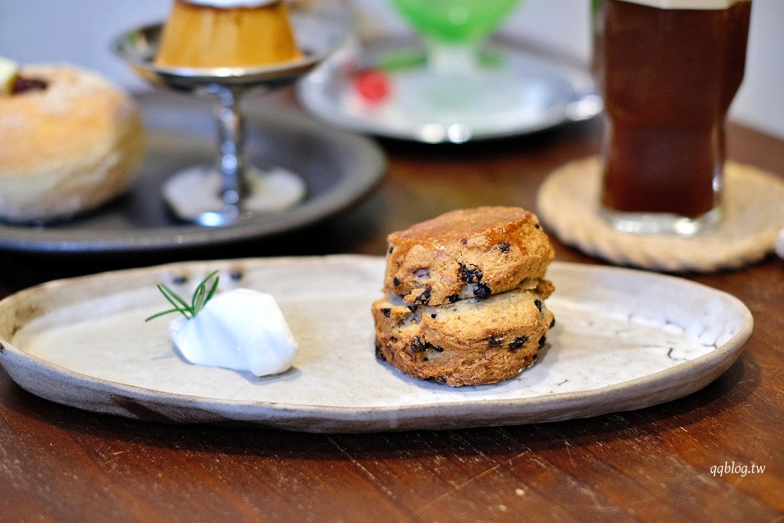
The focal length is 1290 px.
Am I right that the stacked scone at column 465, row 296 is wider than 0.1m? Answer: No
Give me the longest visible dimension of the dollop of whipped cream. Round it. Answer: Approx. 0.04m
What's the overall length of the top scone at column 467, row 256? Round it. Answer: Approx. 0.05m
